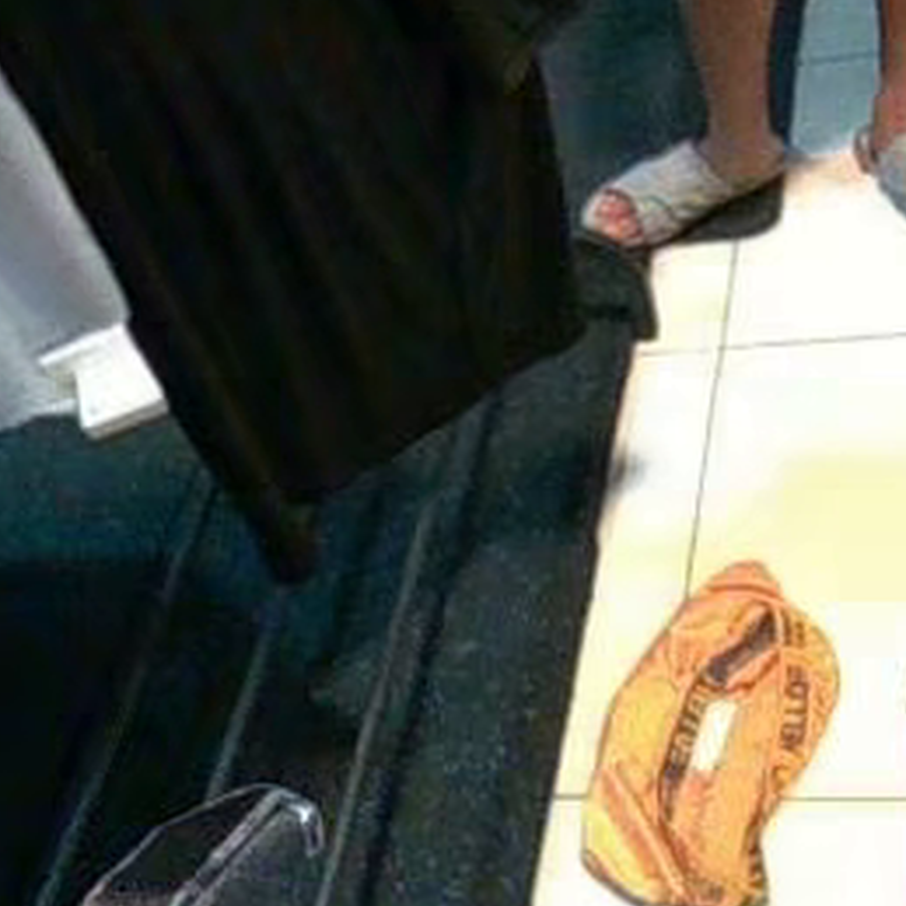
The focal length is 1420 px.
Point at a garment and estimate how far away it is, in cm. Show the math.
Location: (722, 718)
Opposite edges: (615, 704), (800, 769)
Apparent size = √((800 − 615)² + (769 − 704)²) = 196 px
Actual size ≈ 15.9 cm
Depth = focal length × actual size ÷ apparent size = 1420 × 15.9 ÷ 196 = 115.2 cm
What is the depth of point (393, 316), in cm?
100.2
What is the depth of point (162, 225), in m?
0.859
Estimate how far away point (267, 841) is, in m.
0.097
